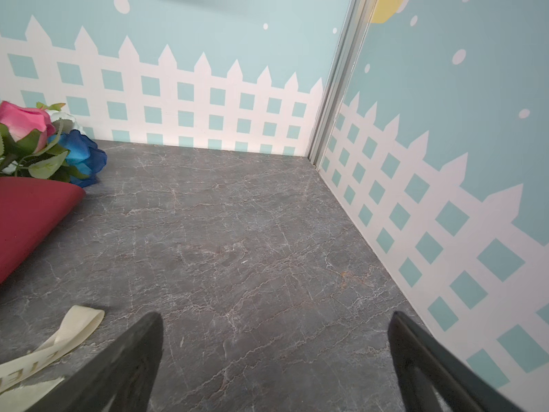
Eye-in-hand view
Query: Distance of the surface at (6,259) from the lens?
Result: 19.1 cm.
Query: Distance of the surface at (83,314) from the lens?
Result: 19.1 cm.
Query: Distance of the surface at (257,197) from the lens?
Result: 38.6 cm.
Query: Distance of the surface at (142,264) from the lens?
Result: 25.1 cm.
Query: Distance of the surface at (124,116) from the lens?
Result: 43.9 cm.
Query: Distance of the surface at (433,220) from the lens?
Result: 31.0 cm.
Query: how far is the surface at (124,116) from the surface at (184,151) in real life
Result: 13.1 cm.
